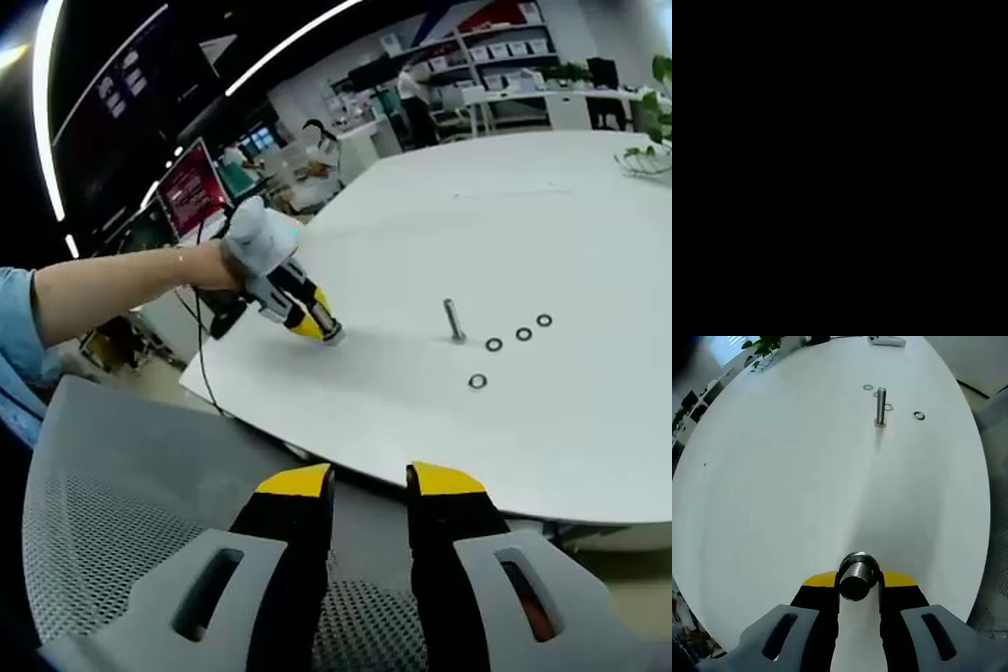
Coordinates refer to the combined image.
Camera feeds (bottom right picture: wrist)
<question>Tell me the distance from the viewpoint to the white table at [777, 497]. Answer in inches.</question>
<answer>Approx. 7.4 in.</answer>
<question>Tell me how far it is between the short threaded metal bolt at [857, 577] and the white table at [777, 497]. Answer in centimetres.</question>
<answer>Approx. 15.1 cm.</answer>
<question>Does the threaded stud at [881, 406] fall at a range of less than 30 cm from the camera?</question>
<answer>Yep.</answer>
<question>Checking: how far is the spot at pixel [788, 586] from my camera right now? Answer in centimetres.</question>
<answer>Approx. 15.7 cm.</answer>
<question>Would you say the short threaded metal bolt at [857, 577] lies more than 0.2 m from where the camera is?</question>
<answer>Nope.</answer>
